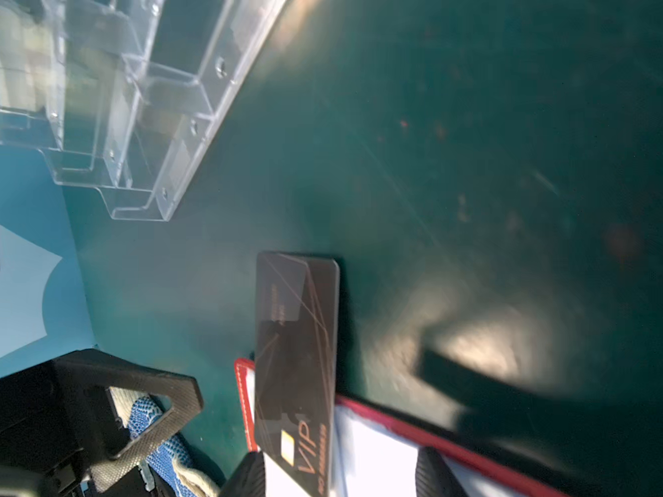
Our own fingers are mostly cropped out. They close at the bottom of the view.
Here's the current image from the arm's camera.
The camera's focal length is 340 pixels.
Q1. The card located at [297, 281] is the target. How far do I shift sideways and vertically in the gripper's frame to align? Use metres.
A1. left 0.017 / up 0.033

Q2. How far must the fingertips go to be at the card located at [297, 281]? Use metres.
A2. 0.064

